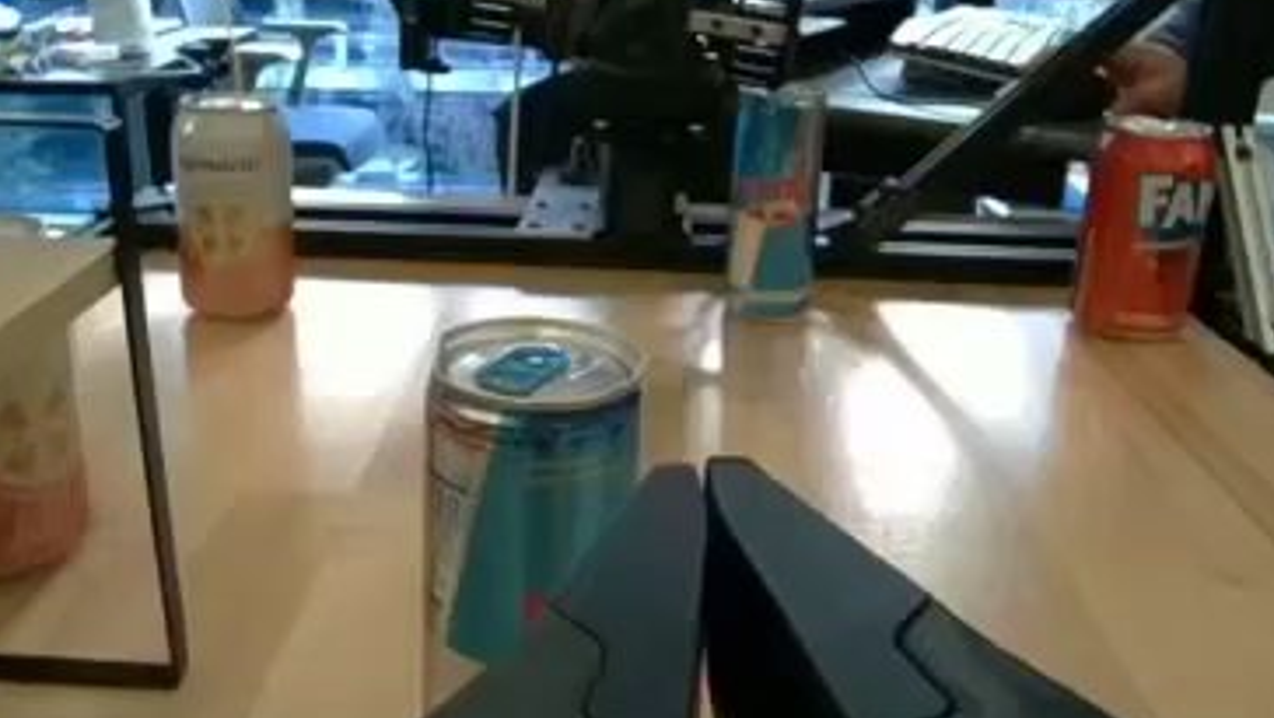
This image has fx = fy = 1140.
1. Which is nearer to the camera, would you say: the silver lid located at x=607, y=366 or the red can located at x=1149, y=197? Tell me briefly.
The silver lid is nearer the lens.
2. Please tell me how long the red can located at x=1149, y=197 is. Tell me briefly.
Around 12.6 cm, longest side.
